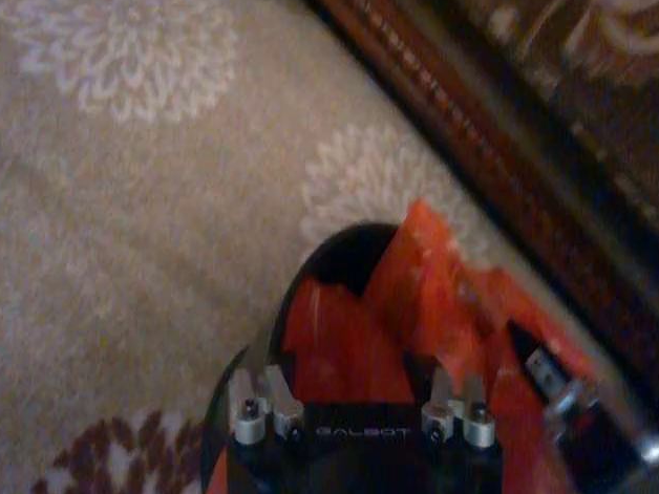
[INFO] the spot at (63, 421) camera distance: 35.5 cm
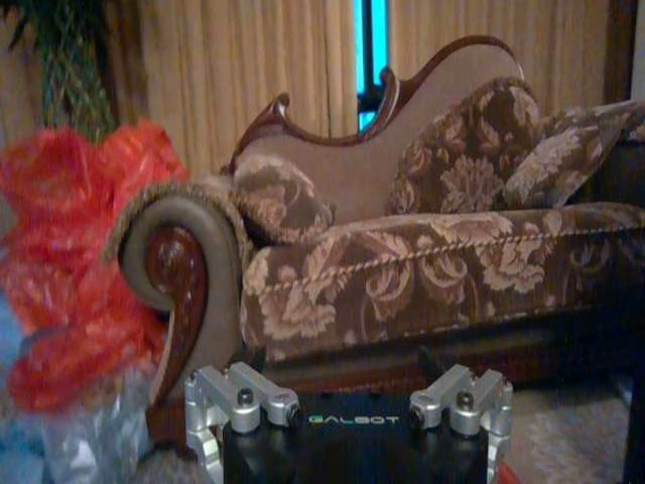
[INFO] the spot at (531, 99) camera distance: 163.8 cm
